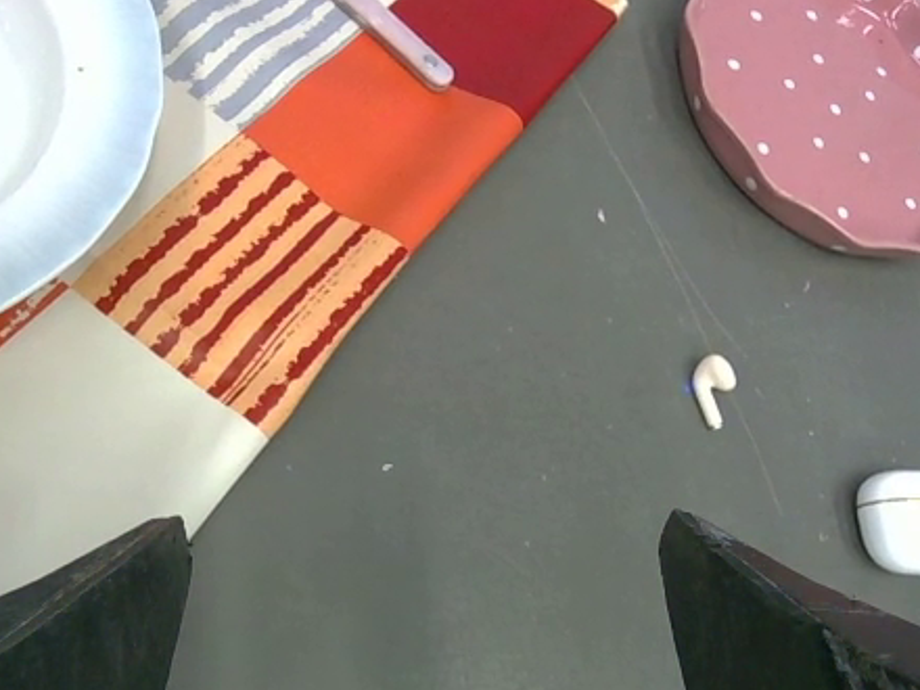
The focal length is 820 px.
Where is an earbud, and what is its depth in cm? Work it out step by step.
Pixel: (714, 377)
Edges: (714, 354), (714, 427)
Size in pixels = 427 - 354 = 73 px
True size ≈ 3.1 cm
Distance = focal length * true size / size in pixels = 820 * 3.1 / 73 = 34.8 cm
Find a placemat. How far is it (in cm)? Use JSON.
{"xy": [116, 400], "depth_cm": 27.2}
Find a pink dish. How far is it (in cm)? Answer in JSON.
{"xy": [835, 101], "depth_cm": 43.0}
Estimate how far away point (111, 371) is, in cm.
27.4
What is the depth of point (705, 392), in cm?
35.0
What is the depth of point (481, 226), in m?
0.345
